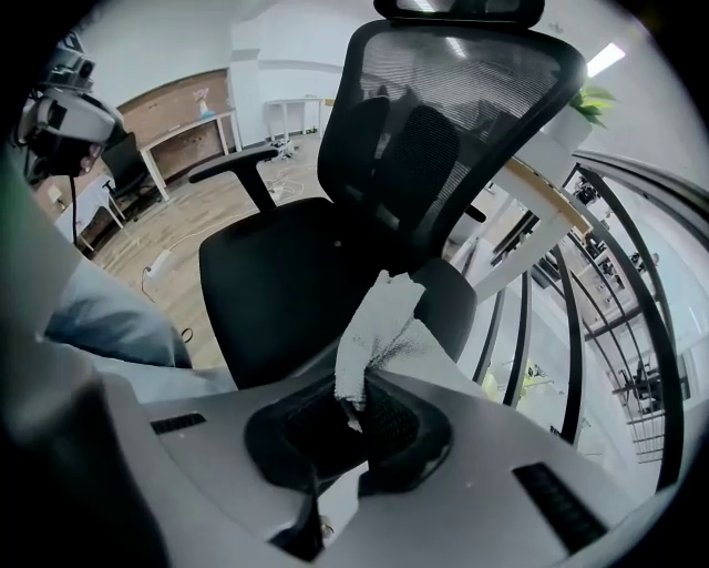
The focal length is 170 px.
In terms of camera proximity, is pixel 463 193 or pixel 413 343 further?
pixel 463 193

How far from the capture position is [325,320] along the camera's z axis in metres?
0.321

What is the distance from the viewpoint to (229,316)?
11.58 inches

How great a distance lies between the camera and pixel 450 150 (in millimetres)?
209

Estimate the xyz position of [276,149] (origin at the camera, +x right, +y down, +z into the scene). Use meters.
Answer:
(-0.215, -0.371, 0.354)

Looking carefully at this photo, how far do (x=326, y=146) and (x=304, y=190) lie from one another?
1168 mm

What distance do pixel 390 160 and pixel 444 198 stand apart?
0.140m

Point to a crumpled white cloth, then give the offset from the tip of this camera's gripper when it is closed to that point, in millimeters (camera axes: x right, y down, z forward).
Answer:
(377, 323), offset (22, -27, 10)

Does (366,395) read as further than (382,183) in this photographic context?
No

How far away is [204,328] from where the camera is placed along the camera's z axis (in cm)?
68.1

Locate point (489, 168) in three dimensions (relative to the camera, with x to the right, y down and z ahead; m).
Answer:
(0.200, -0.177, 0.180)

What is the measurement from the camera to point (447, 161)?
0.724 ft

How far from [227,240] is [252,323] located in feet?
0.859

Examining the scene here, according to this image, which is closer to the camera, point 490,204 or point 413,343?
point 413,343

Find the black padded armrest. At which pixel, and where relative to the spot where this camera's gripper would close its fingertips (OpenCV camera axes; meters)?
(242,162), offset (-0.282, -0.368, 0.214)

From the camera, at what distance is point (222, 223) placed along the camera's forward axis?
105.8 cm

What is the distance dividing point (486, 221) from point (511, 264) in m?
1.201

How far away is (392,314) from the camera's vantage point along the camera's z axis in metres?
0.122

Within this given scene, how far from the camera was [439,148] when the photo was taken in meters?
0.220

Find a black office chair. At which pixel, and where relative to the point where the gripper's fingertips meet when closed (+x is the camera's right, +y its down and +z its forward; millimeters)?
[298, 273], offset (-122, -82, 261)
